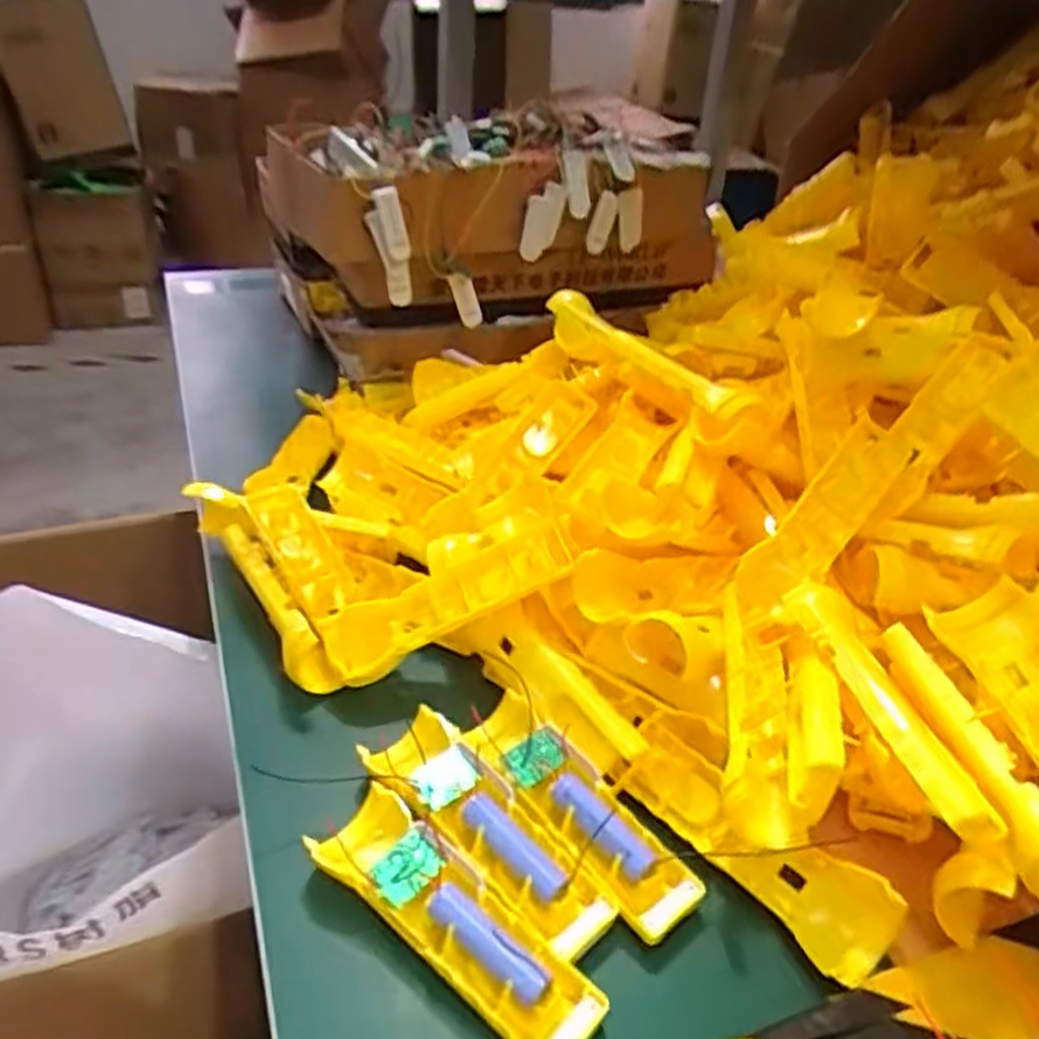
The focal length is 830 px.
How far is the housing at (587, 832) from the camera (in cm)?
45.7
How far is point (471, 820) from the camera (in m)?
0.426
